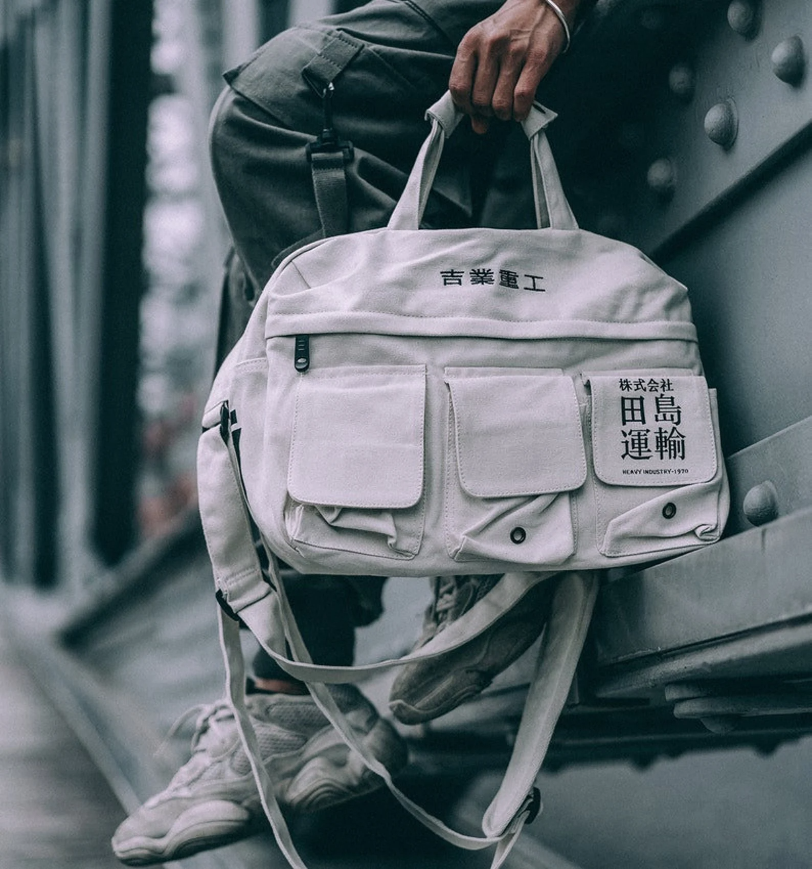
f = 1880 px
Depth check: is the white sneaker at (232,784) in front of the white canvas bag at (473,398) from the camera's point of view?
Answer: nope
Q: distance between the black strap buckle at (329,132) and the white canvas bag at (473,398) (feet)? Number only.
Answer: 1.0
how far past the spot at pixel (522,257) is the spot at pixel (662,722), depth-wise
[feet] Number only.
Answer: 0.9
